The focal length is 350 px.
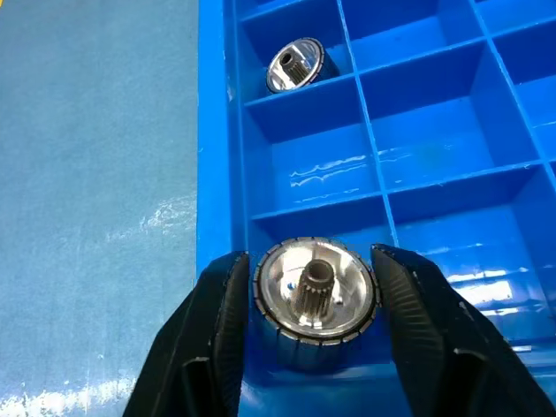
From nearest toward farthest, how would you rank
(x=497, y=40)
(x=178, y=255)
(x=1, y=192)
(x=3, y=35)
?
1. (x=497, y=40)
2. (x=178, y=255)
3. (x=1, y=192)
4. (x=3, y=35)

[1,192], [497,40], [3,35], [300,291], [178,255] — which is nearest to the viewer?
[300,291]

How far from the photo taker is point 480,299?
0.126 m

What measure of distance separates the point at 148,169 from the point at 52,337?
107mm

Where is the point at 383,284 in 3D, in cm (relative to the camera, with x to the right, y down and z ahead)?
(2.9, 2.1, 9.4)

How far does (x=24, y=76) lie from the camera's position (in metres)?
0.296

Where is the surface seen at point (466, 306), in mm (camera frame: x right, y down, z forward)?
(38, 20, 70)

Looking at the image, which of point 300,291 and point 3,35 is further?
point 3,35

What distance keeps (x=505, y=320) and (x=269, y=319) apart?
0.285ft

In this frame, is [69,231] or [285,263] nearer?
[285,263]

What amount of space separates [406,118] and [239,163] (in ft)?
0.272

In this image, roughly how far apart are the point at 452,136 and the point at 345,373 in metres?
0.111

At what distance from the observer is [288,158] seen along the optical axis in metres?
0.172

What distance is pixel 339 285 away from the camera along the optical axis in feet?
0.328

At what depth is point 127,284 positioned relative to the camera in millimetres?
187

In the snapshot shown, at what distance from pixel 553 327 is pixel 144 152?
0.724 feet

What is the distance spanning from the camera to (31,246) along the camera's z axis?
0.215m

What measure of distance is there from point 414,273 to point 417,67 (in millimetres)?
93

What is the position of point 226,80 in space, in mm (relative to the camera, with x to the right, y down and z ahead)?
(-21, -51, 140)

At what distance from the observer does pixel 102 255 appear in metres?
0.199

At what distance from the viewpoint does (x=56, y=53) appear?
0.296 metres

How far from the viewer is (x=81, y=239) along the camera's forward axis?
0.207 meters

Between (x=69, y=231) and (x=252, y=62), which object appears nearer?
(x=252, y=62)
